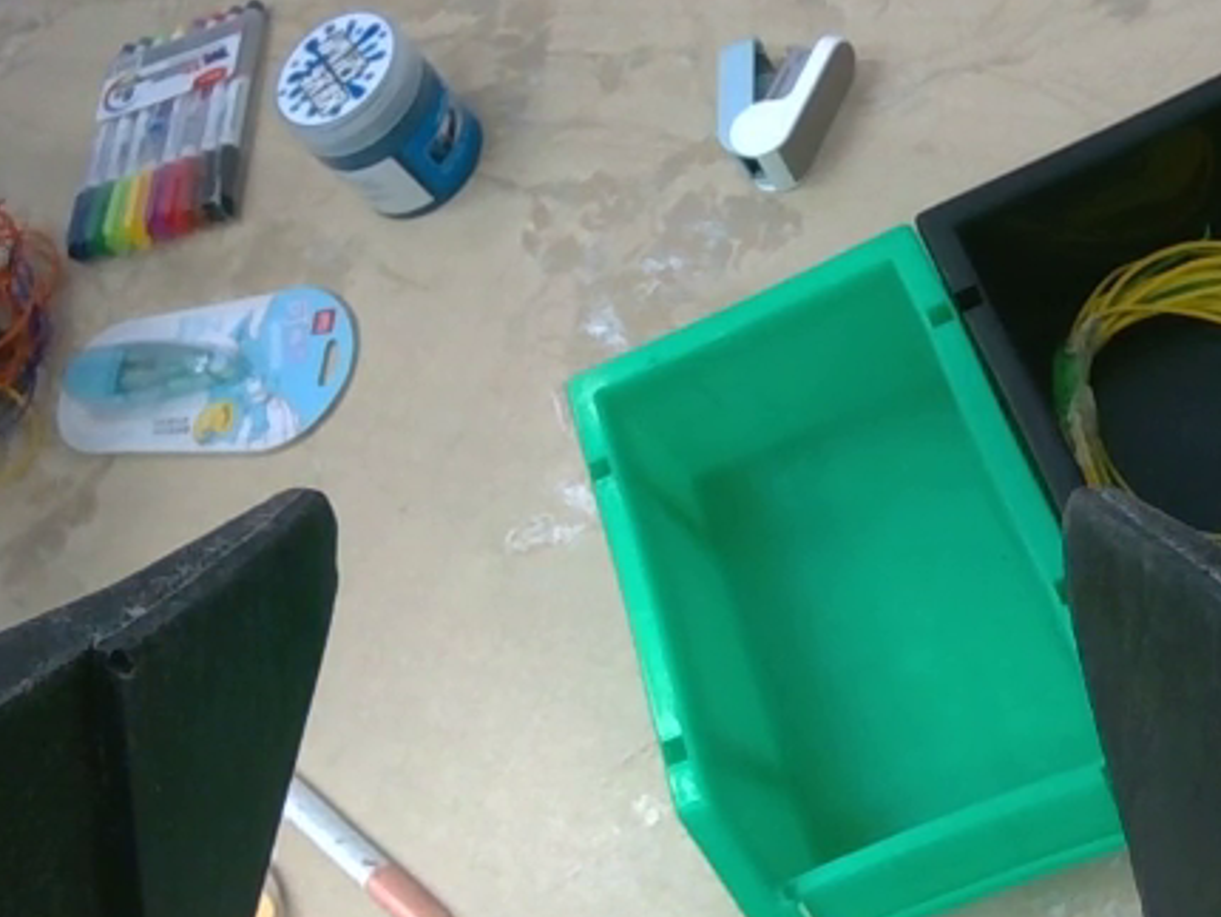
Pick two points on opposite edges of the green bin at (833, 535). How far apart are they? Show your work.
Real span ≈ 18.3 cm
Edge pixels: (732, 307), (956, 905)
Span in the image = √((956 - 732)² + (905 - 307)²) = 639 px
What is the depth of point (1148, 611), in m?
0.122
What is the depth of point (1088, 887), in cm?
35.3
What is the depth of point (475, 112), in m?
0.578
